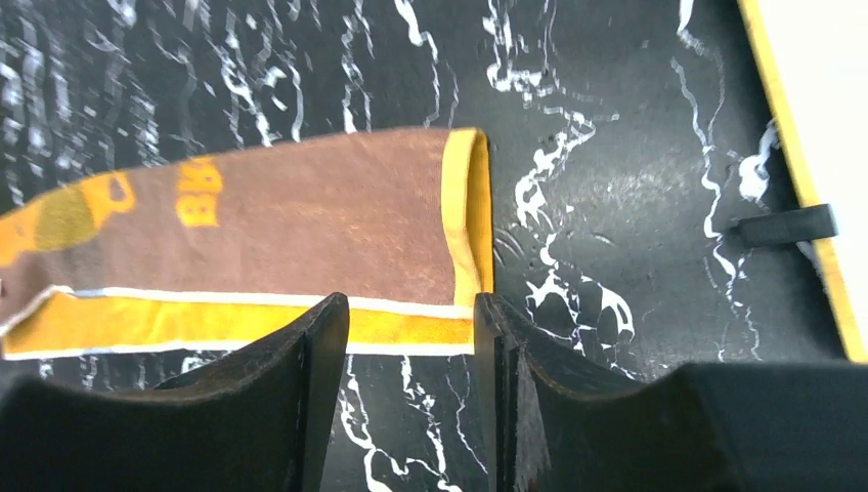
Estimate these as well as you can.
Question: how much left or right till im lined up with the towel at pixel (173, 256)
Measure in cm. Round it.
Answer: 19 cm left

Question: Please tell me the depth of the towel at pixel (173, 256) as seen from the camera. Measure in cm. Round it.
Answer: 34 cm

